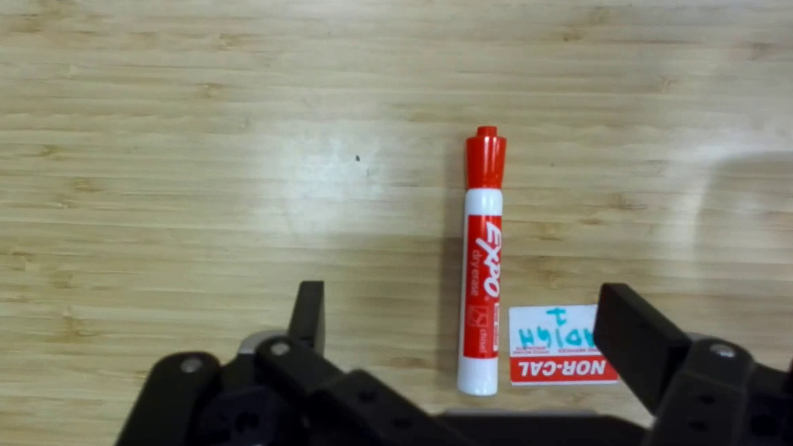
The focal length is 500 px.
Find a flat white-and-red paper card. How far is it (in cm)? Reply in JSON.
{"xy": [558, 347], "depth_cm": 23.9}
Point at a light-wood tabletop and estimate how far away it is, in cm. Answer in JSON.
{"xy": [136, 230], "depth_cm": 24.4}
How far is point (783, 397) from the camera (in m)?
0.111
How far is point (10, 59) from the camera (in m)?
0.245
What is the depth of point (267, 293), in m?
0.243
